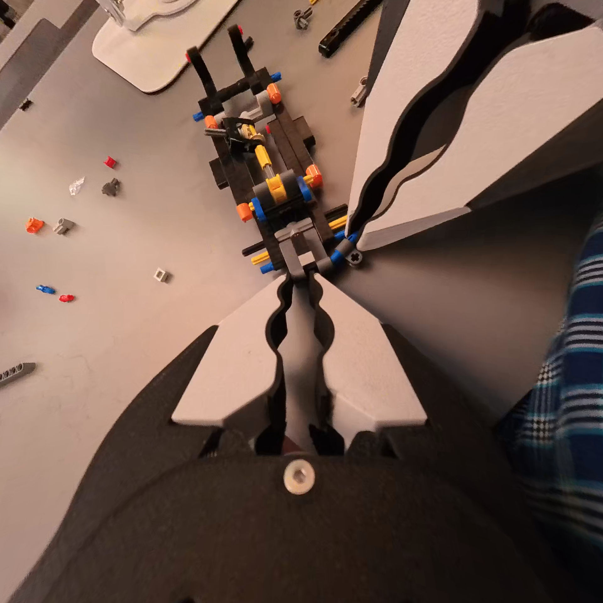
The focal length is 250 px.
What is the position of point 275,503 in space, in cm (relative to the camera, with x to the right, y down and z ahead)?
(-0.5, 3.7, 4.6)

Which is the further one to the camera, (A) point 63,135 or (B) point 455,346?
(A) point 63,135

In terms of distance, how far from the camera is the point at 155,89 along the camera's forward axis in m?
0.238

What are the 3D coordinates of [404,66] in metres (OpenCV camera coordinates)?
(0.035, -0.080, 0.086)

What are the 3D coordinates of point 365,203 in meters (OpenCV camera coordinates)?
(0.031, -0.047, 0.122)

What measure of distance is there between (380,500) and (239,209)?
0.152 metres

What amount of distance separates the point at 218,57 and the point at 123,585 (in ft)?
1.066

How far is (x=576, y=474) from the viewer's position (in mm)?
71

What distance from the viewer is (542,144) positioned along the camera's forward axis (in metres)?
0.067

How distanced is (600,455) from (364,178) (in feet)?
0.392

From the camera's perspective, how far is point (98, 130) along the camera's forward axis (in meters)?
0.257

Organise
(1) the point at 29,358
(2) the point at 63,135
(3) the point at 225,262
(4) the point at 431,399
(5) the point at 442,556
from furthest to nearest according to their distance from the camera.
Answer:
(2) the point at 63,135, (1) the point at 29,358, (3) the point at 225,262, (4) the point at 431,399, (5) the point at 442,556

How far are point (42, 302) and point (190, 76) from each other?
24.5 cm

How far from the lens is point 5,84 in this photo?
349 mm

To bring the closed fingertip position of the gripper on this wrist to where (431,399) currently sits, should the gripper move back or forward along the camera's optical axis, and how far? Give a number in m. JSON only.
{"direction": "back", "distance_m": 0.084}

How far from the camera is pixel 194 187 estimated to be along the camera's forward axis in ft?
0.659

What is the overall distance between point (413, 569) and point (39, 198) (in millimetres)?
395

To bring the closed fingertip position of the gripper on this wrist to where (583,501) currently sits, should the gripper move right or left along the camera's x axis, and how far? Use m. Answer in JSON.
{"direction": "right", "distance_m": 0.079}

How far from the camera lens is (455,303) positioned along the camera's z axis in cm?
12.9

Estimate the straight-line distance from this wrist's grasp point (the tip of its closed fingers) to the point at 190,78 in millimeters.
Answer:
227

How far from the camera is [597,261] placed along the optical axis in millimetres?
92

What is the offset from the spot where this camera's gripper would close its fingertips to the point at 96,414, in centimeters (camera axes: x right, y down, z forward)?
(-14.7, 9.6, 3.0)

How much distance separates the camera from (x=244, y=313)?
0.331 ft

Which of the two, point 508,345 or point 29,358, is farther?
point 29,358

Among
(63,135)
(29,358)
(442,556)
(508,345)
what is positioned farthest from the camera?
(63,135)

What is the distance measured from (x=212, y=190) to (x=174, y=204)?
0.035m

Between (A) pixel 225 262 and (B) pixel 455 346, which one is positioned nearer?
(B) pixel 455 346
